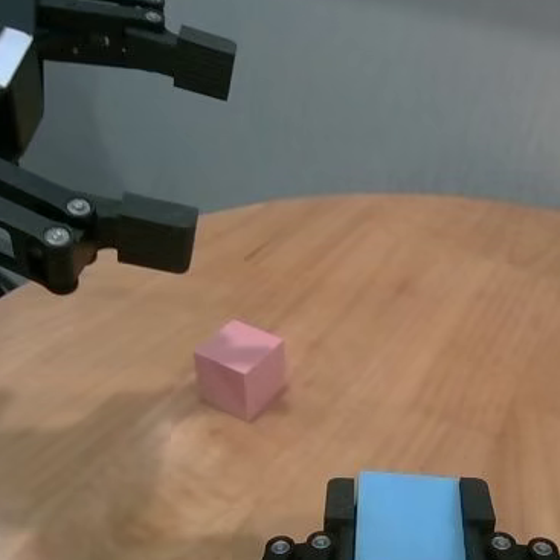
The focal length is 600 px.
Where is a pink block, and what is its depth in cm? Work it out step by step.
Pixel: (241, 360)
Endpoints: (195, 351), (283, 386)
Size in the image = sqrt((283 - 195)^2 + (386 - 351)^2) = 95 px
Real size: about 4.6 cm
Depth = focal length * real size / size in the image = 600 * 4.6 / 95 = 29.1 cm
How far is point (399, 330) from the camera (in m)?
0.348
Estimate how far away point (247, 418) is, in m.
0.281
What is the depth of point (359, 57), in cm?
58.3
